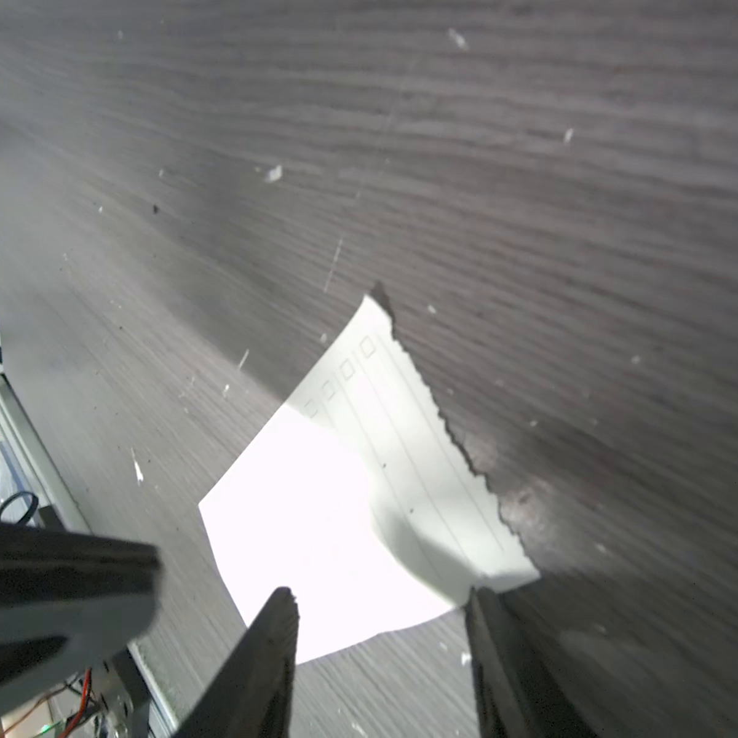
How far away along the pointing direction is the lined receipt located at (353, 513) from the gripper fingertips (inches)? 1.1 inches
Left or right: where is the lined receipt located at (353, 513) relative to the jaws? Left
